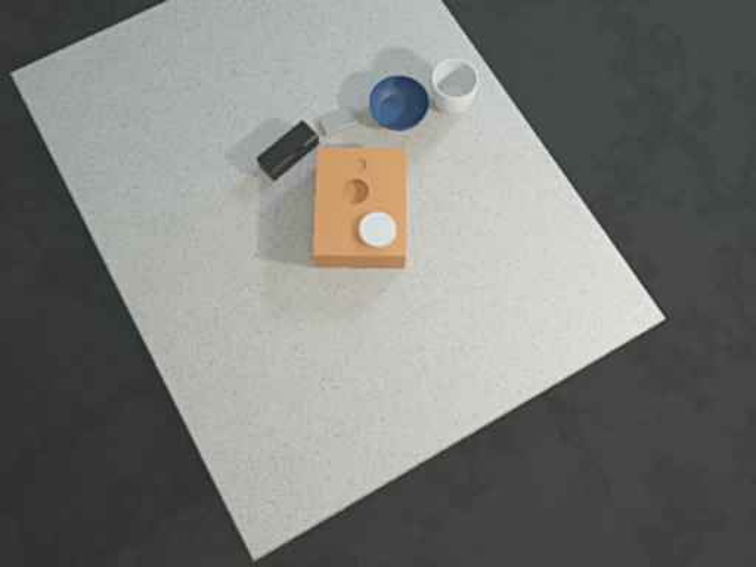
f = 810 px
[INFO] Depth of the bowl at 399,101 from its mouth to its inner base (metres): 0.024 m
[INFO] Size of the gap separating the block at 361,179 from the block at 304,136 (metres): 0.021 m
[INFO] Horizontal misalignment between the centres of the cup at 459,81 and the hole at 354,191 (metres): 0.203 m
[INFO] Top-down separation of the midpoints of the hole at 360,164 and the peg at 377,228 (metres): 0.094 m
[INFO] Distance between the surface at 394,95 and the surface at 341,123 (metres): 0.084 m
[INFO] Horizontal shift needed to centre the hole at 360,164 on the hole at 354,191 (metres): 0.037 m
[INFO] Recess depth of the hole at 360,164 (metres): 0.003 m
